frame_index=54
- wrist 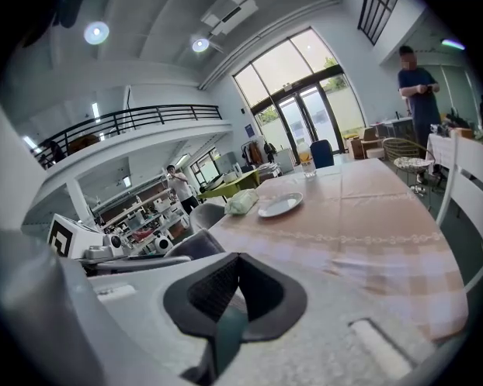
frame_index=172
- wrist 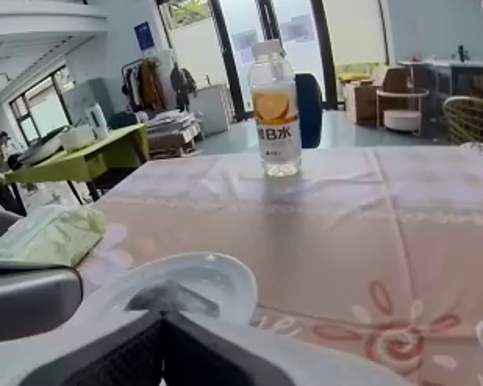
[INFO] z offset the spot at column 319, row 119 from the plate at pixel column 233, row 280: 3.5 ft.
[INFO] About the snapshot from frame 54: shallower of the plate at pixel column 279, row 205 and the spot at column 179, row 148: The plate at pixel column 279, row 205.
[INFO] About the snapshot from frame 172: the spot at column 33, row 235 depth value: 0.6 ft.
